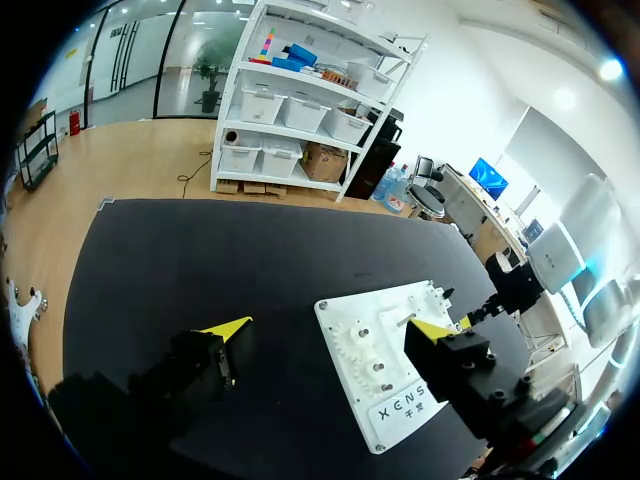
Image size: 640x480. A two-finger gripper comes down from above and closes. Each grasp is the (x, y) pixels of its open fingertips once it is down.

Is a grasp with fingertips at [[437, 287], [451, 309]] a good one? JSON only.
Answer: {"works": true}

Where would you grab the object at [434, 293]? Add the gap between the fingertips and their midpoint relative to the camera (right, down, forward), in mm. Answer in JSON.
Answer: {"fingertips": [[436, 286], [450, 310]], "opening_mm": 62, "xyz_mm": [246, 116, 397]}

